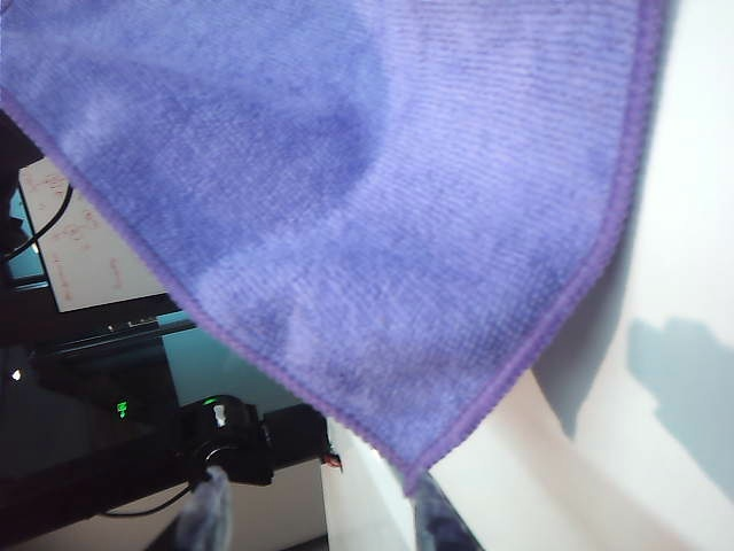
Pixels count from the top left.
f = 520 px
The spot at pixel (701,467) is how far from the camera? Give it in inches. ~4.3 inches
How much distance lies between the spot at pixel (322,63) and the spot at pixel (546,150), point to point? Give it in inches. ~3.2 inches
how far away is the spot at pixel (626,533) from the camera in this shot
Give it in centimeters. ~13.7 centimeters
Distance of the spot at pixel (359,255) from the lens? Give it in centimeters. ~15.0 centimeters
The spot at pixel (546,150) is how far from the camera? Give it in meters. ~0.121 meters
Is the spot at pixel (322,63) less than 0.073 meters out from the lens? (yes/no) no
